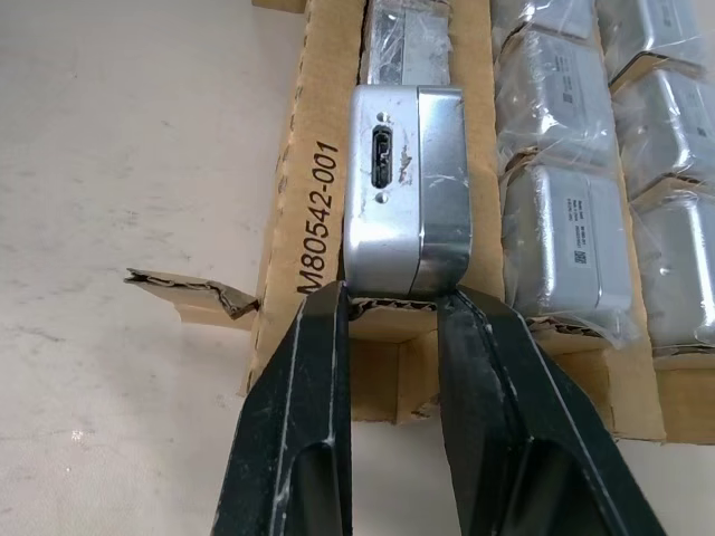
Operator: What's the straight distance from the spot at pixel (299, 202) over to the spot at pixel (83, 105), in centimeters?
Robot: roughly 9.6 cm
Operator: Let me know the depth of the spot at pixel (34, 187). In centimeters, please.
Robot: It's roughly 13.4 cm from the lens.
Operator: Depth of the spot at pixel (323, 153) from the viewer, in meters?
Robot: The spot at pixel (323, 153) sits about 0.112 m away.
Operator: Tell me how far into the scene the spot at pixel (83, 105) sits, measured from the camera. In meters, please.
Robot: Approximately 0.147 m.
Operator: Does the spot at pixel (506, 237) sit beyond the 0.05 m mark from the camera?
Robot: yes
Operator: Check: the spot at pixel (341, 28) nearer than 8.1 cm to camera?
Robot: no
